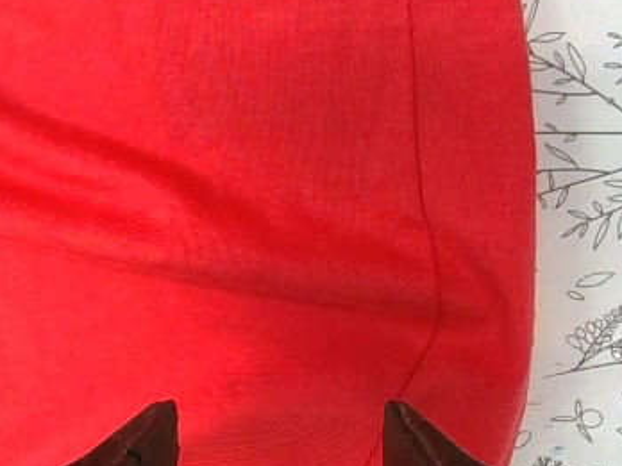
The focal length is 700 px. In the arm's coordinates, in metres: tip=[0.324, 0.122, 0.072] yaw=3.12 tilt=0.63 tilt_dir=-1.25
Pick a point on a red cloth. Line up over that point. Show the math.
Red cloth: at (72, 158)
Where the gripper would land: (326, 342)
Gap right in the picture: about -0.074 m
Gap up in the picture: about 0.050 m
Picture right, in the arm's axes = (cos(yaw), sin(yaw)) = (cos(3.12), sin(3.12)) = (-1.000, 0.022)
Picture up, in the arm's axes = (-sin(yaw), cos(yaw)) = (-0.022, -1.000)
Move = gap right * picture right + gap up * picture up = -0.074 * (-1.000, 0.022) + 0.050 * (-0.022, -1.000) = (0.073, -0.052) m
Goal = tip + move = (0.324, 0.122) + (0.073, -0.052) = (0.397, 0.070) m
Length of the move = sqrt(0.073^2 + (-0.052)^2) = 0.090 m
Lined up to begin with (within 0.02 m)? 0.090 >= 0.02, so no
